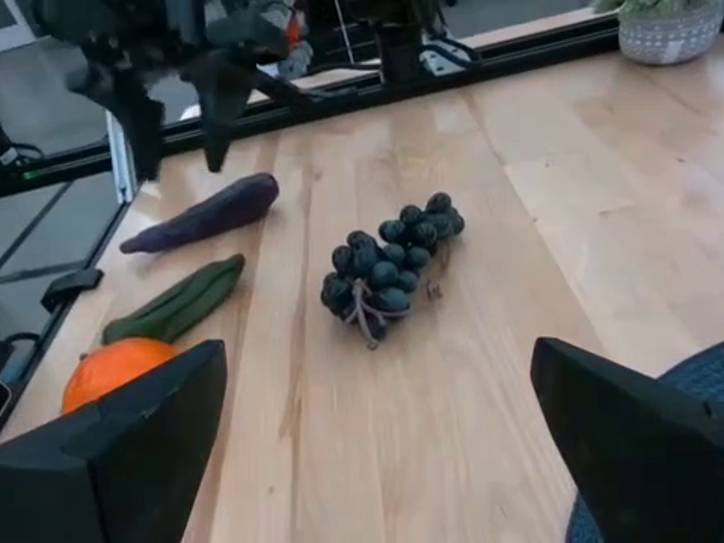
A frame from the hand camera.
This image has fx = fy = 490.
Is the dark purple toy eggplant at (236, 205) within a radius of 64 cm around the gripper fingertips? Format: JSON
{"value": true}
